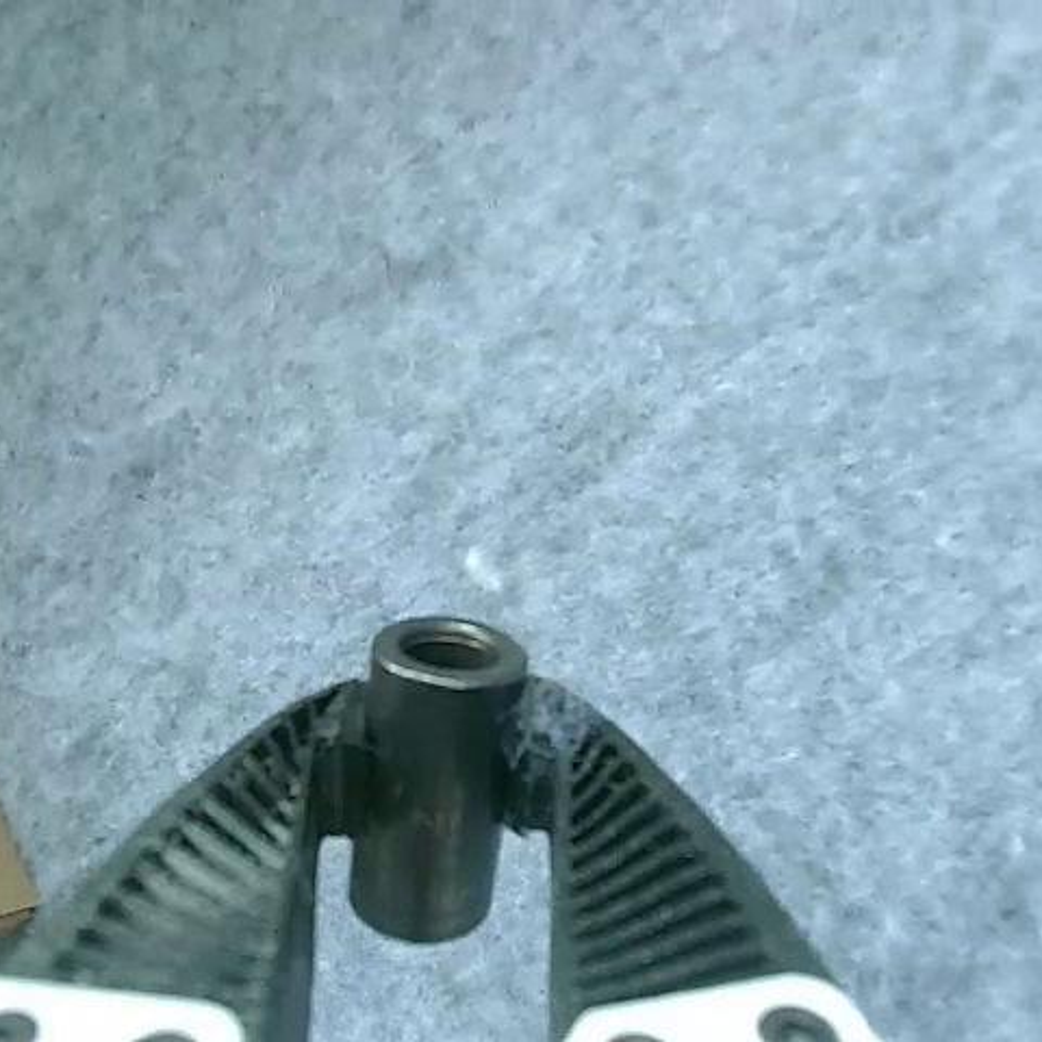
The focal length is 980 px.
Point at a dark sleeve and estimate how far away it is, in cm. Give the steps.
Position in the image: (433, 771)
Edges: (400, 939), (455, 619)
Apparent size = sqrt((455 - 400)^2 + (939 - 619)^2) = 325 px
Actual size ≈ 4.0 cm
Distance = focal length * actual size / apparent size = 980 * 4.0 / 325 = 12.1 cm
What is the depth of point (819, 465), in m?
0.163
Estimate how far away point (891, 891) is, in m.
0.151
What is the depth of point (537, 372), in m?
0.181
